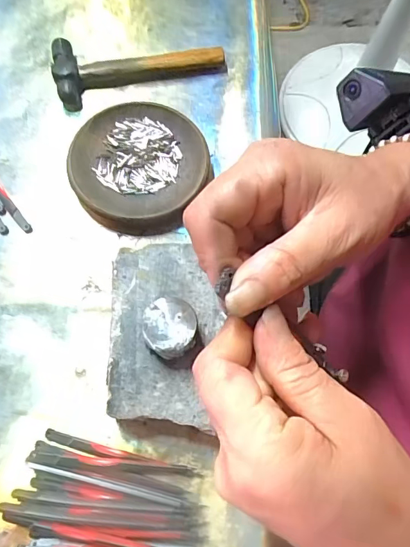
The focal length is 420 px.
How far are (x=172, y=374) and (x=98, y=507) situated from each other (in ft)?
0.31

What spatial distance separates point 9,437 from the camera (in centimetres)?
28.7

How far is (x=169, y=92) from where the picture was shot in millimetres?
387

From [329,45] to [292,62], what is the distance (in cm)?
10.3

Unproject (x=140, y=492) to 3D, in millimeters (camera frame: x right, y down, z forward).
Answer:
(-42, 143, 275)

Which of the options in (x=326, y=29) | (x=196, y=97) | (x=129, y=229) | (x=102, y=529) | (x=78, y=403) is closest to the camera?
(x=102, y=529)

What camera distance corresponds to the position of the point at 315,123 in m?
1.05

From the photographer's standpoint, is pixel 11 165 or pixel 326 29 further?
pixel 326 29

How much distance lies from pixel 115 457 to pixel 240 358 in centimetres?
16.1

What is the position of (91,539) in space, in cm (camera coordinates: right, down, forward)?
(-7.0, 16.4, 26.0)

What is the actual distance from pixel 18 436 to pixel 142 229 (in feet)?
0.57

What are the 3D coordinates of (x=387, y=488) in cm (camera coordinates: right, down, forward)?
(6.3, 7.4, 14.6)

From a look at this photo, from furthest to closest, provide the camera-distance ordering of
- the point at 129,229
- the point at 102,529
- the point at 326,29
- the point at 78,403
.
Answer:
1. the point at 326,29
2. the point at 129,229
3. the point at 78,403
4. the point at 102,529

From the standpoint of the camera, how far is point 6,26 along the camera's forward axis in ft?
1.32

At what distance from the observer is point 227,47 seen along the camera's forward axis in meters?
0.40

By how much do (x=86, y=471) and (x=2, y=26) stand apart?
16.11 inches

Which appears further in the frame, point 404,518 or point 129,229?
point 129,229

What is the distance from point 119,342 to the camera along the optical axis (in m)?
0.28

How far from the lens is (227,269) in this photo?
0.18m

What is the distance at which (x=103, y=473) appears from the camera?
0.28 meters

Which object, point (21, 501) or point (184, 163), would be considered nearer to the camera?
point (21, 501)

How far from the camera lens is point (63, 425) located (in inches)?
11.50

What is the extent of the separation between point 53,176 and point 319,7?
1174 mm
